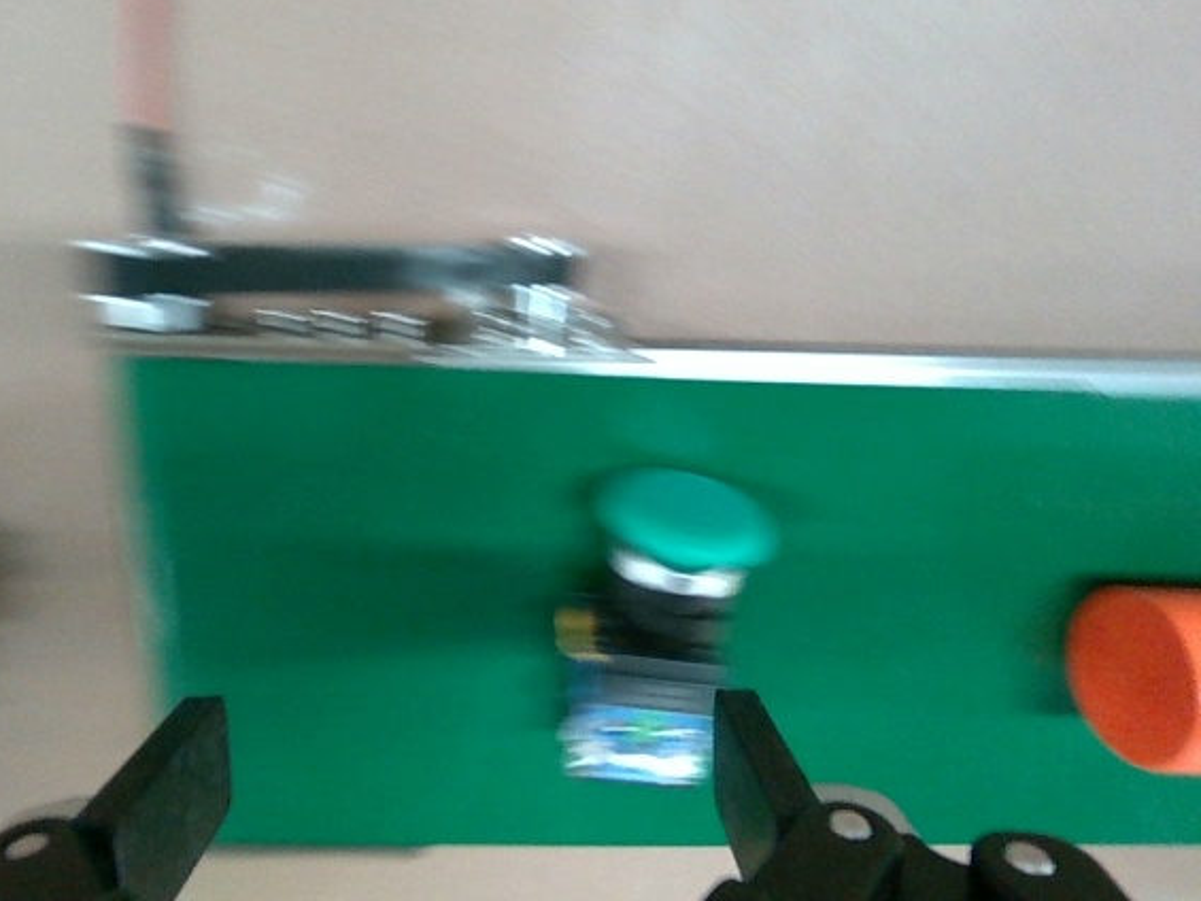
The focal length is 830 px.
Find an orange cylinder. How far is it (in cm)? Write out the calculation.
Position in the image: (1131, 647)
Opposite edges: (1134, 587), (1134, 763)
Apparent size = 763 - 587 = 176 px
True size: about 4.5 cm
Depth = focal length * true size / apparent size = 830 * 4.5 / 176 = 21.2 cm
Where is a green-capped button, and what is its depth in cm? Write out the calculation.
Position in the image: (694, 523)
Opposite edges: (599, 496), (775, 546)
Apparent size = sqrt((775 - 599)^2 + (546 - 496)^2) = 183 px
True size: about 5.0 cm
Depth = focal length * true size / apparent size = 830 * 5.0 / 183 = 22.7 cm
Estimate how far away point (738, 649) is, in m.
0.231
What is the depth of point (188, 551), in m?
0.220
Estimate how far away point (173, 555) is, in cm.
22.0
